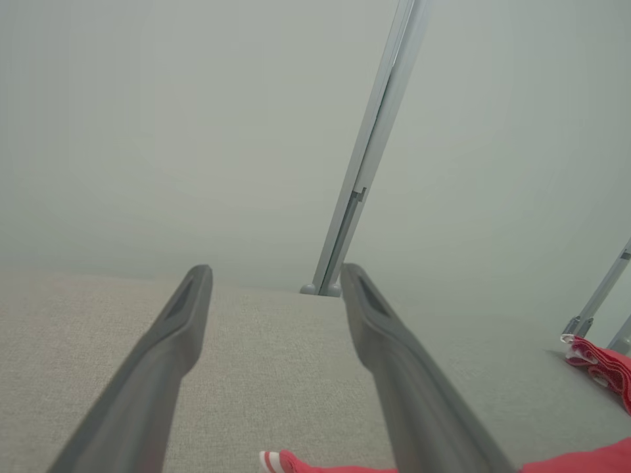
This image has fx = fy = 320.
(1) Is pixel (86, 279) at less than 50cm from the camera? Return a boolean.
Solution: True
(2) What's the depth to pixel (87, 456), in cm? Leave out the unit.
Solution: 4.6
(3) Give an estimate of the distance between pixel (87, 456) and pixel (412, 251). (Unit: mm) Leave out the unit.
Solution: 868
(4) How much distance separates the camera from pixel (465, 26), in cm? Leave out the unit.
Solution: 68.8
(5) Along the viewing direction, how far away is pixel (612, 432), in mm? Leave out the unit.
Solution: 374
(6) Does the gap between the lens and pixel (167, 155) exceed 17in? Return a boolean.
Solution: True
